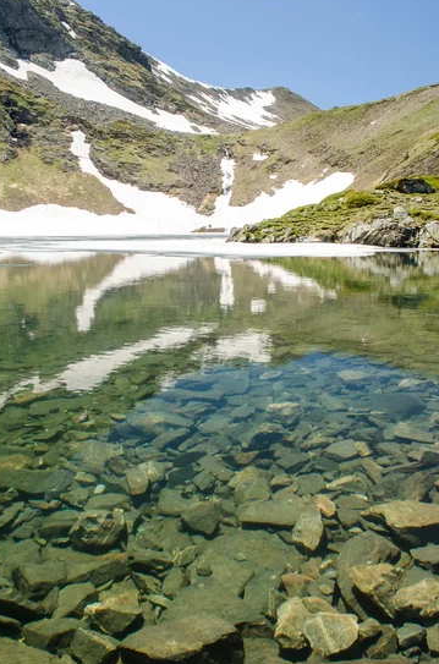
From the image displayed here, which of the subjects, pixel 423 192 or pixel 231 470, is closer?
pixel 231 470

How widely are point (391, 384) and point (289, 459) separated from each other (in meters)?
3.84

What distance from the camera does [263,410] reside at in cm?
841

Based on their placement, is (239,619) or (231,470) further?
(231,470)

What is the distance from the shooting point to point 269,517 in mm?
5421

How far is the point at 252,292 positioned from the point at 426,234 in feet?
137

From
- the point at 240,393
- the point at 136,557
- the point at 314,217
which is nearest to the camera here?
the point at 136,557

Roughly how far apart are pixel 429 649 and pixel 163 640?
2077 mm

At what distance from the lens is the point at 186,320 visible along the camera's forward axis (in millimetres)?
15803

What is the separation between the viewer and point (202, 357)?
37.5 ft

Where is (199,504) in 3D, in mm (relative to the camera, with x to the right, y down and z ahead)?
(-235, 2062, 5619)

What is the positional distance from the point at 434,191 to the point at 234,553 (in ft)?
262

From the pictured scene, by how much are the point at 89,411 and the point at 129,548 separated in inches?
146

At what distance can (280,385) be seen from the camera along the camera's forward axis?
31.7 ft

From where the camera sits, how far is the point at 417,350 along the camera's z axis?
12091 millimetres

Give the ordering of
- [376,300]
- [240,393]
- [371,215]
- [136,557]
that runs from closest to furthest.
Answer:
[136,557], [240,393], [376,300], [371,215]

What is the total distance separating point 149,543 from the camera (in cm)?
500

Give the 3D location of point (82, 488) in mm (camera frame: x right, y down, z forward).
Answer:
(-1750, 1998, 5973)

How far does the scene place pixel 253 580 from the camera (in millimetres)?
4496

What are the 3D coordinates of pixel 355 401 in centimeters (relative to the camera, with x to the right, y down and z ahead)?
(252, 129, 875)

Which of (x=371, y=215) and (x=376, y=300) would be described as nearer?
(x=376, y=300)

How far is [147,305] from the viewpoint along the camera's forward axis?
61.0ft

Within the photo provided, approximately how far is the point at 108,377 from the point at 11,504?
4518mm
